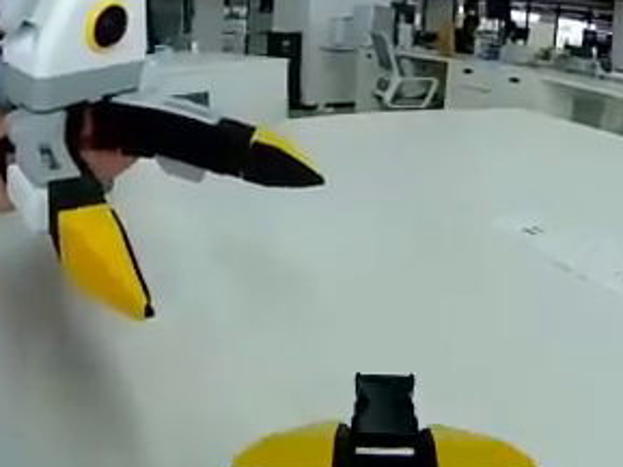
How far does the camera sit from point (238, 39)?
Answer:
5.540 m, roughly.
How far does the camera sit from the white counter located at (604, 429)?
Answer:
0.141 m, roughly.
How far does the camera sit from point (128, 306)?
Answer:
0.143 m, roughly.
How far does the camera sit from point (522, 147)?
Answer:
0.549 m, roughly.
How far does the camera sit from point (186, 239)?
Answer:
0.313 m, roughly.
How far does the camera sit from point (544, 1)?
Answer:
4.546 m, roughly.
